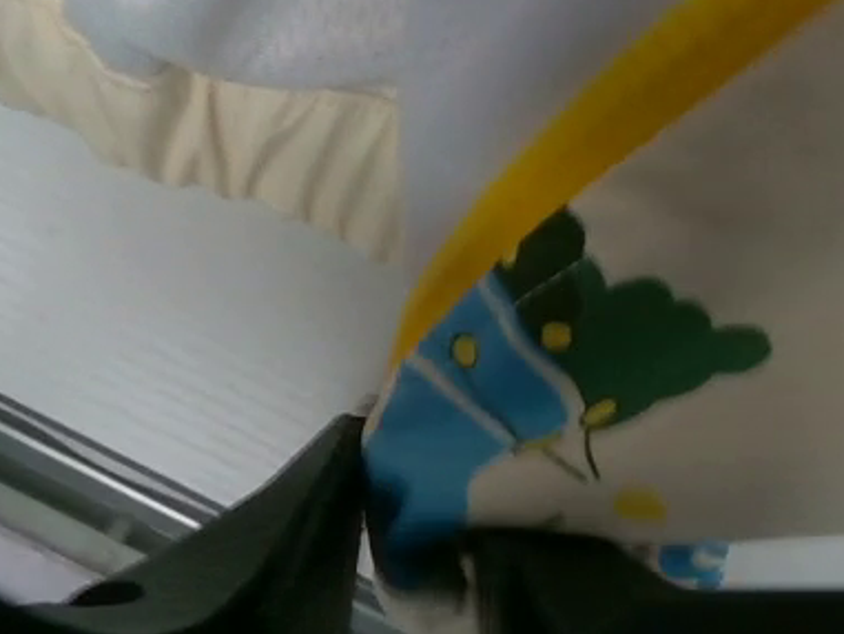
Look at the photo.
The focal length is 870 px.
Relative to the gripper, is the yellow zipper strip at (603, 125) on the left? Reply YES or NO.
NO
